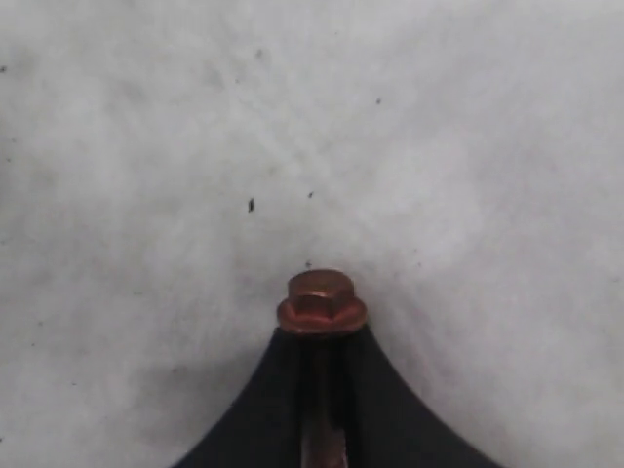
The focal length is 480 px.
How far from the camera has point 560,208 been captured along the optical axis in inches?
4.37

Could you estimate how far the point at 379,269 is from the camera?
0.367ft

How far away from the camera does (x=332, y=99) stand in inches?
4.05

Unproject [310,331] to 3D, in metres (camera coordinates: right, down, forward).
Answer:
(-0.001, 0.024, 0.099)

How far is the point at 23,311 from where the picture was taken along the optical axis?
0.109 m

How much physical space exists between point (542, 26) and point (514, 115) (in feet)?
0.062

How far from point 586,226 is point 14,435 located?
14.4 centimetres

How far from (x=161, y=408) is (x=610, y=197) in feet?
0.383

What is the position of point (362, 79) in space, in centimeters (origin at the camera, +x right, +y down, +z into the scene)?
(1.0, -2.9, 10.2)

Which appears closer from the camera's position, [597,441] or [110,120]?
[110,120]

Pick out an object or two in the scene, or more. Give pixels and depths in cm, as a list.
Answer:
- bolt (322,299): 10.0 cm

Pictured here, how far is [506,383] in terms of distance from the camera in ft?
0.393

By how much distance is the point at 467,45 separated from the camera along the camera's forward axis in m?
0.102

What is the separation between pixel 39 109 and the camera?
100 mm

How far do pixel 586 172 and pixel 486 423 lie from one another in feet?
0.218

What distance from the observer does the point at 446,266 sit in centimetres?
11.2
